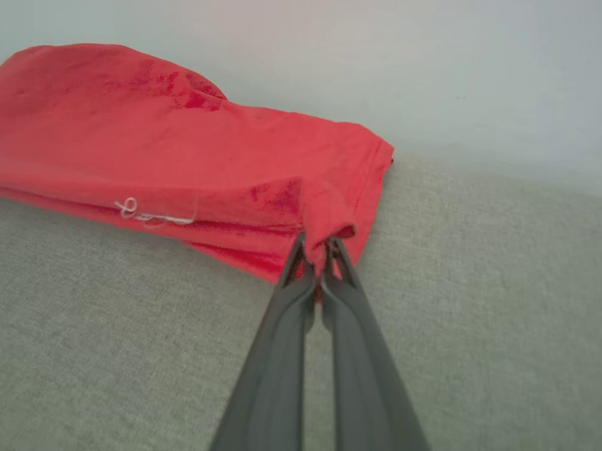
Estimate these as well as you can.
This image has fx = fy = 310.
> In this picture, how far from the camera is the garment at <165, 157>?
about 23.0 cm
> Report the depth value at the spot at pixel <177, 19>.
about 38.2 cm
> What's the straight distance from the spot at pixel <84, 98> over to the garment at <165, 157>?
about 11.8 cm
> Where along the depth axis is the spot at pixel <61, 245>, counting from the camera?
about 20.5 cm
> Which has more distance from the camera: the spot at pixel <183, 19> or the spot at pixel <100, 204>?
the spot at pixel <183, 19>
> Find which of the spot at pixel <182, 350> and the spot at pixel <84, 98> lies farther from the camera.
the spot at pixel <84, 98>
